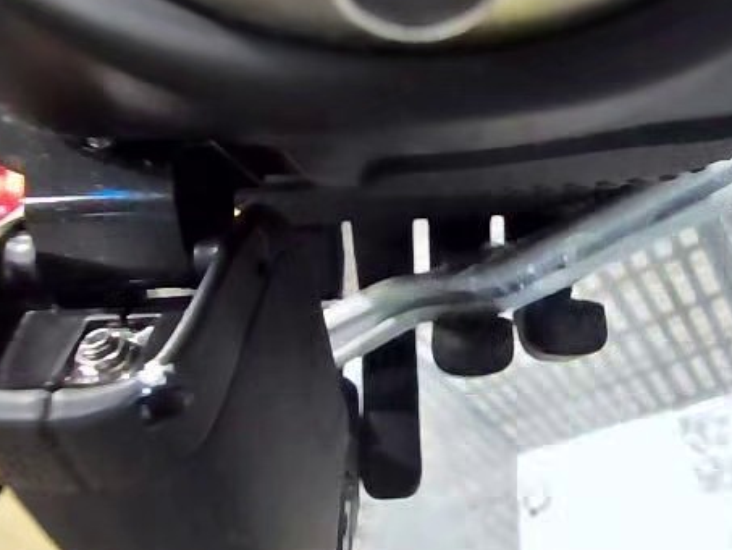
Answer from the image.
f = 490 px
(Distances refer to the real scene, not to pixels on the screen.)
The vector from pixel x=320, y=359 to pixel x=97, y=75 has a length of 4.9 centimetres.
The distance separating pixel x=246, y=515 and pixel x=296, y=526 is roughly 1.3 centimetres.
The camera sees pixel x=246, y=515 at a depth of 6.2 centimetres.
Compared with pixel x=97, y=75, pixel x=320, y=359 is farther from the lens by 2.8 centimetres.
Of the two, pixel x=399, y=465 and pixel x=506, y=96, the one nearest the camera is pixel x=506, y=96.
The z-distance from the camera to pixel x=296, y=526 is 7.2 centimetres.
